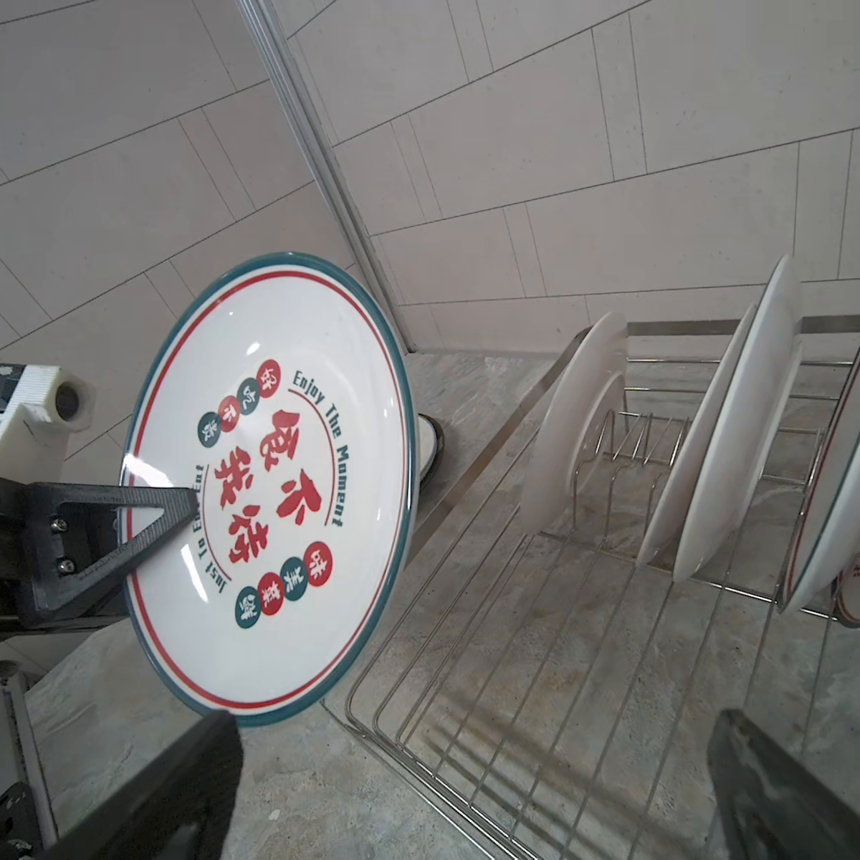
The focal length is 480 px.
If an object sitting exactly at the photo's centre swapped places with the plate at (274, 416), which way would that object move, right or left?

Left

Does the part of the plate at (274, 416) lie within pixel columns width / 2 to width?

No

